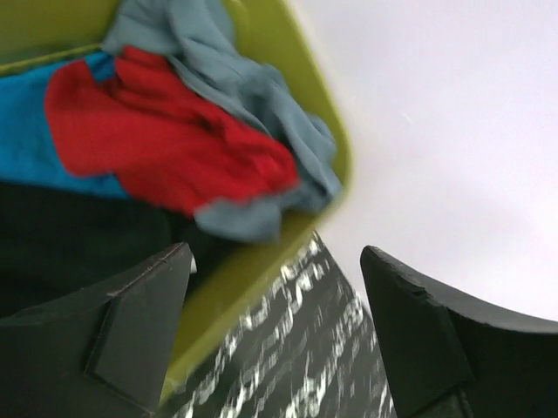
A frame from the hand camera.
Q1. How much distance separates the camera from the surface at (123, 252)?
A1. Depth: 0.293 m.

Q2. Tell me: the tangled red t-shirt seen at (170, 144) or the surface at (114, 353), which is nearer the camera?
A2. The surface at (114, 353) is closest.

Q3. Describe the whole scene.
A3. A yellow container holds crumpled pieces of fabric in red, blue, grey and black. Beside it are a plain white surface and a dark area with a light pattern. Two dark gripper fingers reach in from the bottom of the view.

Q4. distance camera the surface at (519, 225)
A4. About 0.376 m from the camera.

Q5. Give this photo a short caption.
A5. Crumpled fabrics in a yellow container

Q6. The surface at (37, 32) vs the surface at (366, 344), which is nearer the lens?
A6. It's the surface at (37, 32).

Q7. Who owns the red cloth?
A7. Can't tell from the photo

